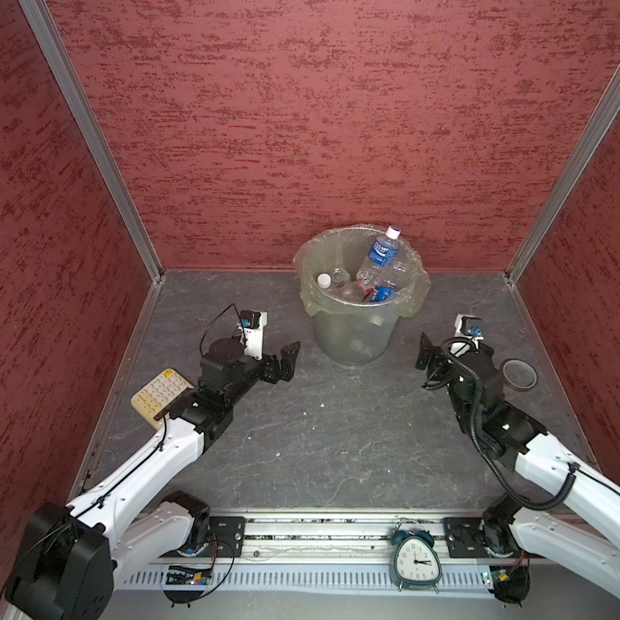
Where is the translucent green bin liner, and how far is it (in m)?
(357, 267), 0.972 m
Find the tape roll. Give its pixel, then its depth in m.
(518, 374), 1.003 m
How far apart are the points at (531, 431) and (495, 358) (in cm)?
50.9
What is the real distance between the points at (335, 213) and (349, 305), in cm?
40.9
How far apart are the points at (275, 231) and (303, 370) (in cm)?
43.4
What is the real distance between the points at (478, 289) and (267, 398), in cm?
74.7
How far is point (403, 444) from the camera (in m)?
0.89
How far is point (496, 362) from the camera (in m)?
1.03
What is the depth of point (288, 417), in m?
0.93
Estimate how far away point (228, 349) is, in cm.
62.1
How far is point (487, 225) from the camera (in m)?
1.12
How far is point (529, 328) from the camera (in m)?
1.15
